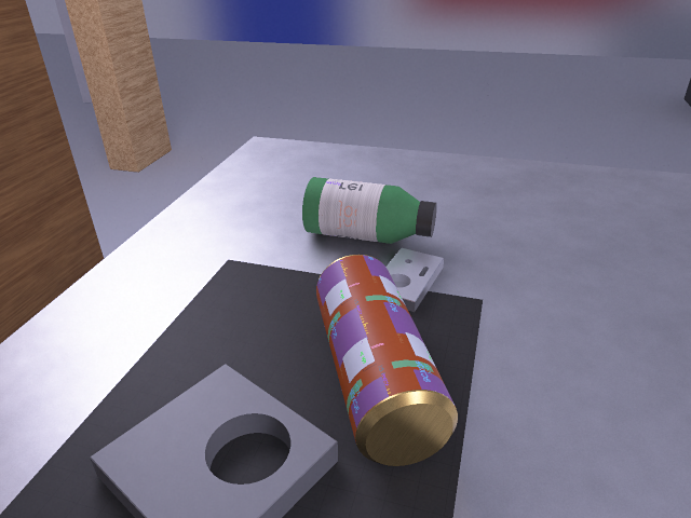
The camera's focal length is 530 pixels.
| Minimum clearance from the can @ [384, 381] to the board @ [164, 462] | 0.9cm |
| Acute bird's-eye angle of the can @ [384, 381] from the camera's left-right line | 78 degrees |
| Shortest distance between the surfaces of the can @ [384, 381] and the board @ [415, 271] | 1.1cm |
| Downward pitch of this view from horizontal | 32 degrees |
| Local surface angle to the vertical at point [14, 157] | 0 degrees |
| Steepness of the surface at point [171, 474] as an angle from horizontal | 0 degrees |
